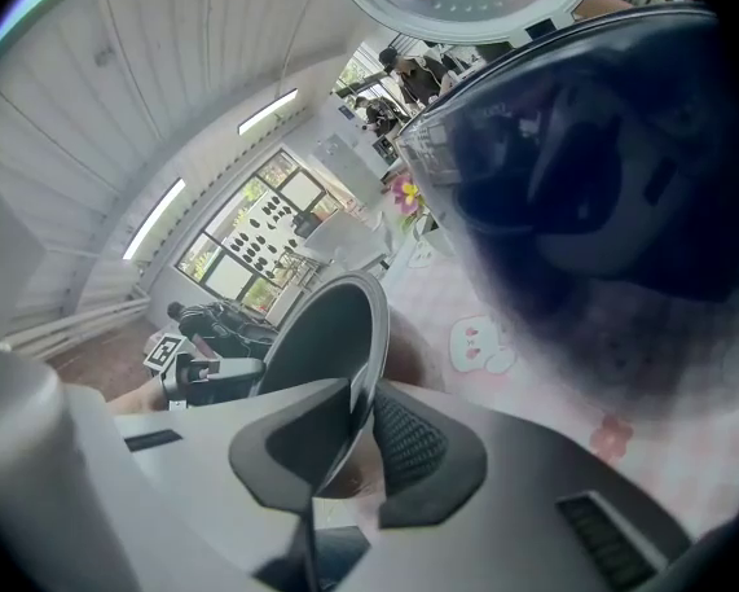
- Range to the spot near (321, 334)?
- About 208 millimeters
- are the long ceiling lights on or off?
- the ceiling lights are on.
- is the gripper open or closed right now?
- closed on a dark rim
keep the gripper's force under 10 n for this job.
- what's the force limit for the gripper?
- the force should stay under 10 n.
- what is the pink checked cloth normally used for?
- covering a table
